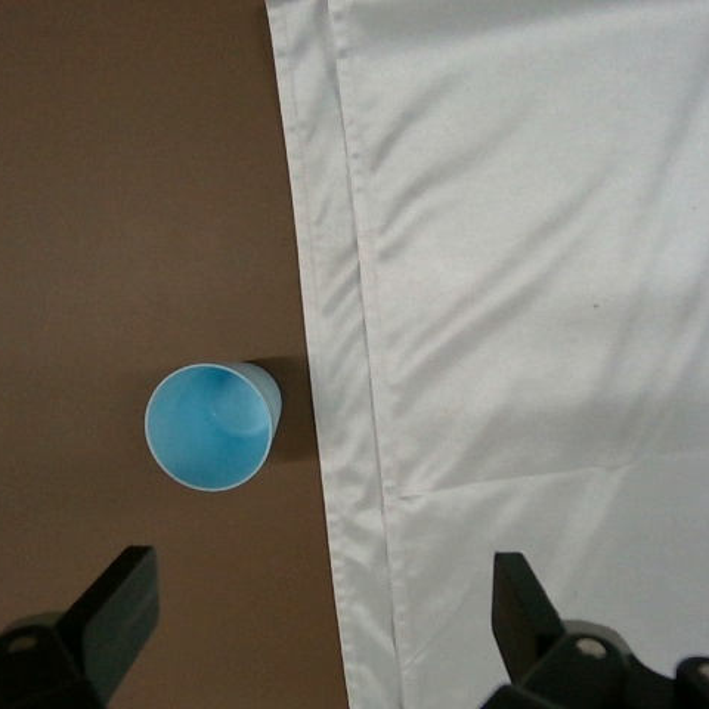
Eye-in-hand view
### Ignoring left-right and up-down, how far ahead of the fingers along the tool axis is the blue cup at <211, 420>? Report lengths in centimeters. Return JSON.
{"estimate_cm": 25.2}

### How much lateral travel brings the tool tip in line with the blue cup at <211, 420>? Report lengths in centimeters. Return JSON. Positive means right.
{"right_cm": -9.9}

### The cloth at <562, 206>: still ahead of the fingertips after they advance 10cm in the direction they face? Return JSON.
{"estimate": true}

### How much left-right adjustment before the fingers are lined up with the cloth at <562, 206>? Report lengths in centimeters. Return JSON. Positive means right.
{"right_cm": 14.5}

